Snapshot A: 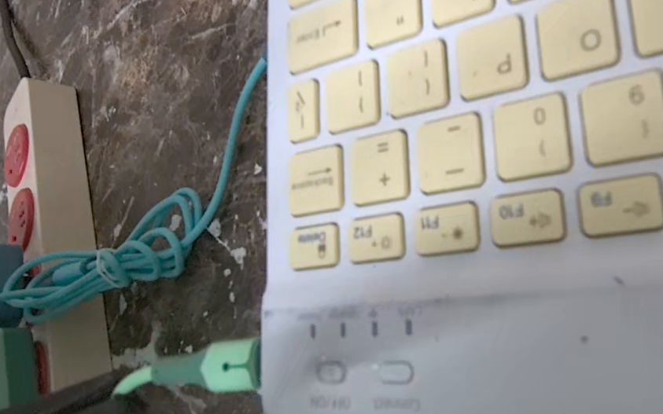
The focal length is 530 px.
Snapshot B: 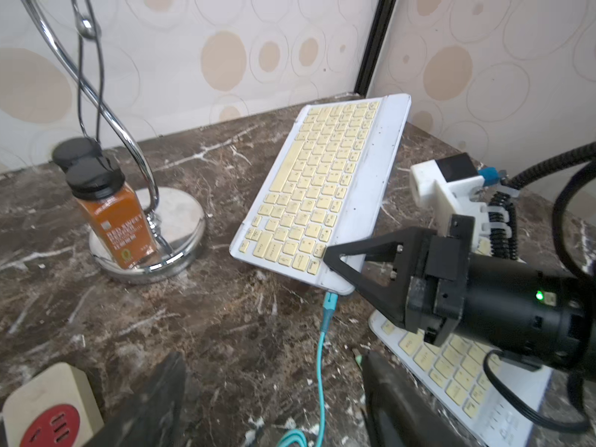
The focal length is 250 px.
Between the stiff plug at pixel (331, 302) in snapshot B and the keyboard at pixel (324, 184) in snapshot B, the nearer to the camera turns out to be the stiff plug.
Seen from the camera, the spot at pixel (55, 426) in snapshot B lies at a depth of 6.5 inches.
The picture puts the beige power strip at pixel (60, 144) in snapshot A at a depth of 13.9 inches.
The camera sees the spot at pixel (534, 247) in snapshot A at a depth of 3.6 inches.
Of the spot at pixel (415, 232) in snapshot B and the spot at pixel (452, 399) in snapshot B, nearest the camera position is the spot at pixel (415, 232) in snapshot B.
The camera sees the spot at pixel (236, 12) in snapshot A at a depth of 9.8 inches.
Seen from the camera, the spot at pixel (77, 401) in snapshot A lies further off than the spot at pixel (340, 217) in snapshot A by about 1.1 inches.
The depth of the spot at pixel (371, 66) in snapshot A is 4.7 inches.
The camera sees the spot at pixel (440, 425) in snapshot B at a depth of 2.6 inches.
